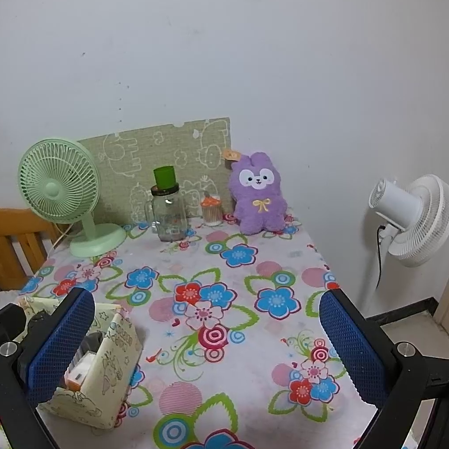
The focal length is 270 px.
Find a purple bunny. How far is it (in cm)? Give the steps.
Position in the image: (256, 193)
Edges: (231, 195), (281, 186)
Span in the image = √((281 - 231)² + (195 - 186)²) = 51 px
Physical span ≈ 13.3 cm
Depth = focal length × physical span / span in the image = 270 × 13.3 / 51 = 70.4 cm
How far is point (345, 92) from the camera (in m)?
0.675
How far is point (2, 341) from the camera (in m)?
0.099
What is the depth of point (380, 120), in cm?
70.2
